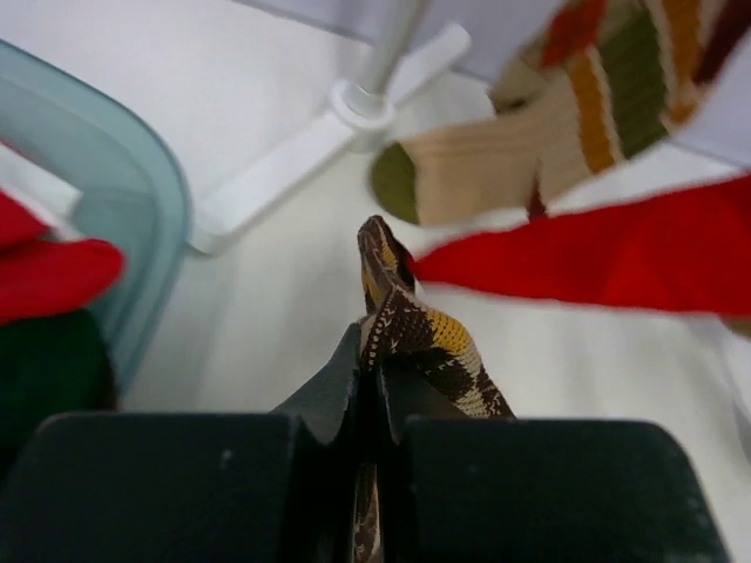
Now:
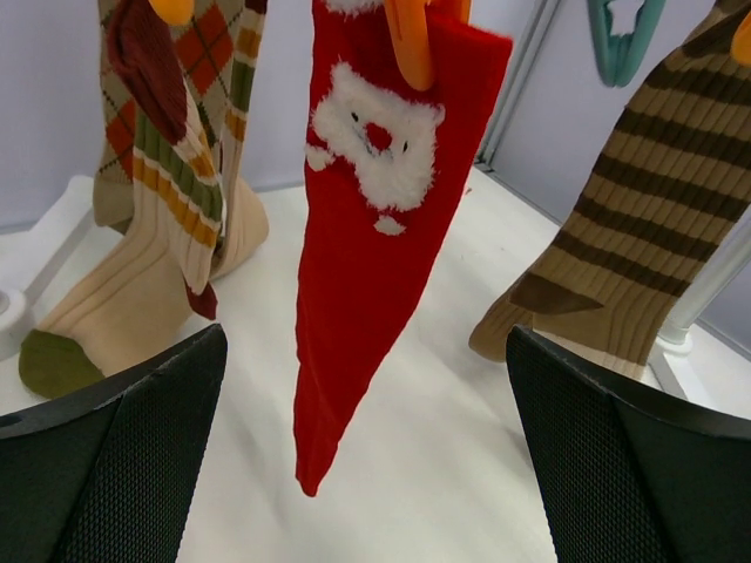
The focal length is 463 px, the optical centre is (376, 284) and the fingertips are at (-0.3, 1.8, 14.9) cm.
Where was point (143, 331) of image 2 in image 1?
[460, 197]
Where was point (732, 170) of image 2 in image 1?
out of view
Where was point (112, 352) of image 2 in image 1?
[433, 197]
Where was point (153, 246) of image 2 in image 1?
[522, 139]
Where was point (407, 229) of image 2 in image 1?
out of view
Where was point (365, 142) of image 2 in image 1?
out of view
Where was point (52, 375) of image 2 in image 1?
[387, 184]
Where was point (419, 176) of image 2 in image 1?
out of view
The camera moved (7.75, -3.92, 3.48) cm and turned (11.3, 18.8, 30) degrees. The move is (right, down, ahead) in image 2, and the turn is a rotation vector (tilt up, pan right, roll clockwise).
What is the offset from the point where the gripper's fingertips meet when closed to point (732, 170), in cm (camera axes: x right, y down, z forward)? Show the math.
In image 1: out of view, so can't triangulate
Depth ≈ 21.6 cm
Right of the camera ≈ 16.9 cm
Down from the camera ≈ -5.4 cm
From the fingertips = (right, down, depth) - fingertips = (16.9, -5.4, 21.6) - (-0.3, 1.8, 14.9) = (17.2, -7.2, 6.7) cm
Would the fingertips close on that exact spot? no
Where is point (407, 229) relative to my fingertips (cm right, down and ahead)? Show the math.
In image 1: out of view, so can't triangulate
Depth ≈ 14.2 cm
Right of the camera = (x - centre x) × depth / focal length = (407 - 376) × 14.2 / 463 = 1.0 cm
Down from the camera = (y - centre y) × depth / focal length = (229 - 284) × 14.2 / 463 = -1.7 cm
From the fingertips = (right, down, depth) - fingertips = (1.0, -1.7, 14.2) - (-0.3, 1.8, 14.9) = (1.3, -3.5, -0.7) cm
Would the fingertips close on that exact spot? no
